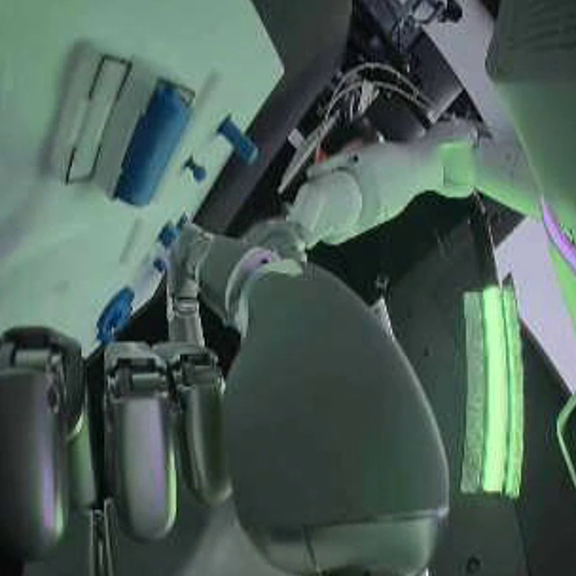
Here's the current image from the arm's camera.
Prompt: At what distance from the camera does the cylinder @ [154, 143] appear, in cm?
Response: 12.1 centimetres

